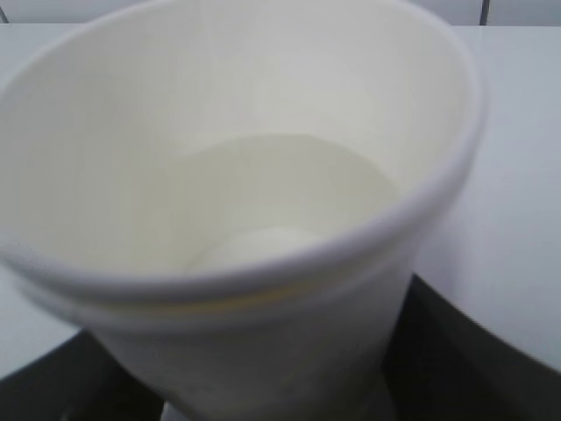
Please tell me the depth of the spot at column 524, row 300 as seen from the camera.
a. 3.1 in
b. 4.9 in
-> b. 4.9 in
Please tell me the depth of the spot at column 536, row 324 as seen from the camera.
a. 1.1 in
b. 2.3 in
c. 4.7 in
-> c. 4.7 in
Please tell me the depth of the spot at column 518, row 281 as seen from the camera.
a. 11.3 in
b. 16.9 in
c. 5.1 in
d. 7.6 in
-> c. 5.1 in
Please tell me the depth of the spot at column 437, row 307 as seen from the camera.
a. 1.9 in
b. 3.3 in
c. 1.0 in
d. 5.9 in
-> b. 3.3 in
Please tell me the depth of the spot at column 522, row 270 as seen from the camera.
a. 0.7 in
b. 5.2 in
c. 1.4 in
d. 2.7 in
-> b. 5.2 in
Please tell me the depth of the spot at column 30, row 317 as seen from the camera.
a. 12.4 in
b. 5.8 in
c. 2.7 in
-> b. 5.8 in
